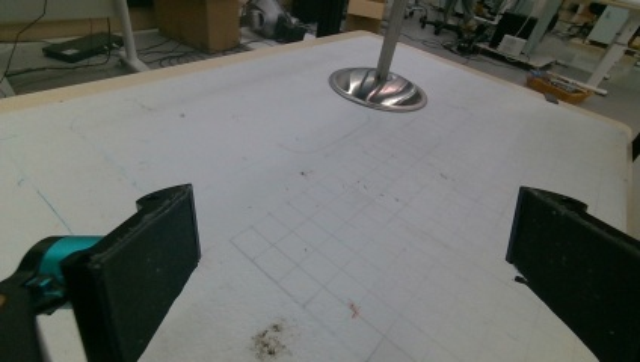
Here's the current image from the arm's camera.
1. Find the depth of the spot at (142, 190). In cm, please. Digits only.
25.9
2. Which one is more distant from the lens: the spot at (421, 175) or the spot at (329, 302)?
spot at (421, 175)
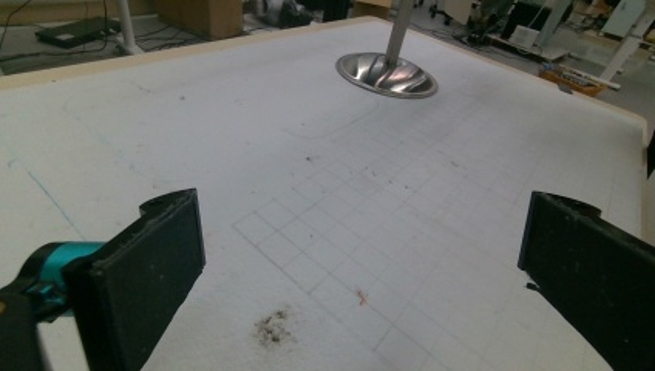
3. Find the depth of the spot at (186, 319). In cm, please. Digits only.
17.6
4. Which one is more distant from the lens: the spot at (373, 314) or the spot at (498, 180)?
spot at (498, 180)
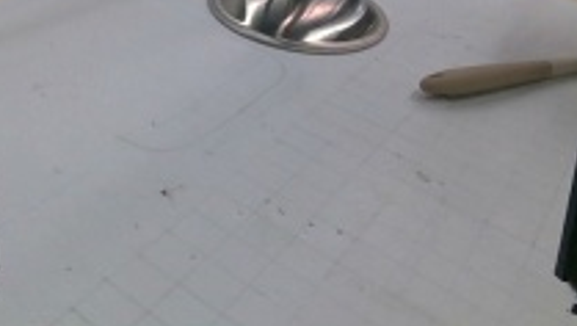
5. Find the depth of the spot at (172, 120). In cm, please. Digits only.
35.2
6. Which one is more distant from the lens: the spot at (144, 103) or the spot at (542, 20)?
spot at (542, 20)
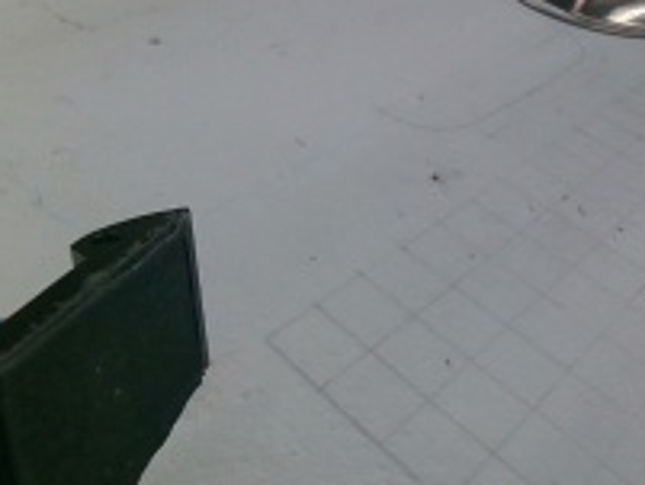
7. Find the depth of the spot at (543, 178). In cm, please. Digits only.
27.8
